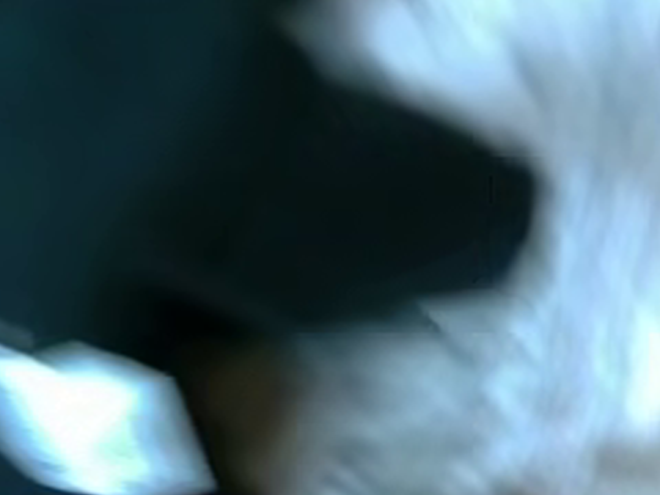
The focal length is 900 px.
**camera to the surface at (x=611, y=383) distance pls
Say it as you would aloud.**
Nineteen centimetres

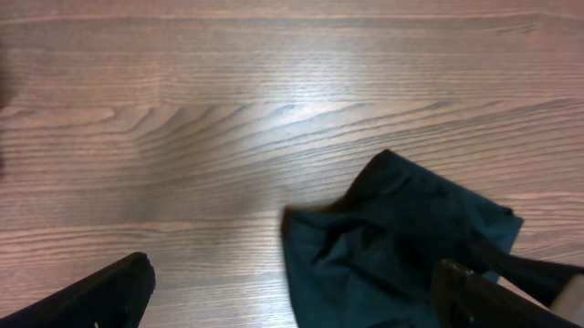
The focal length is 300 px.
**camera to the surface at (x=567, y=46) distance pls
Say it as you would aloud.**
Thirty-six centimetres

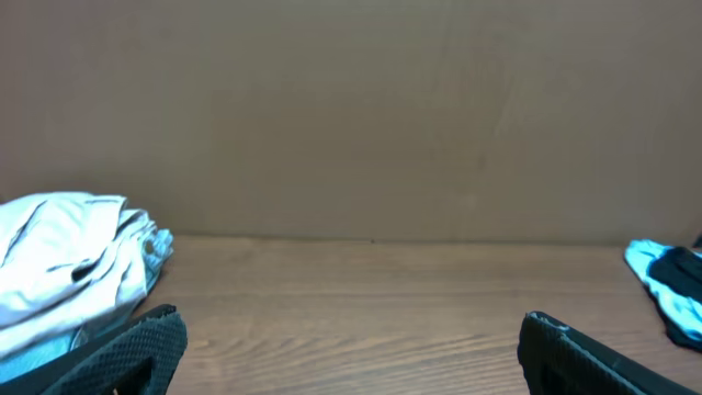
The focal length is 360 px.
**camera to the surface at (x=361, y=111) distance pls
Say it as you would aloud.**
Fifty-eight centimetres

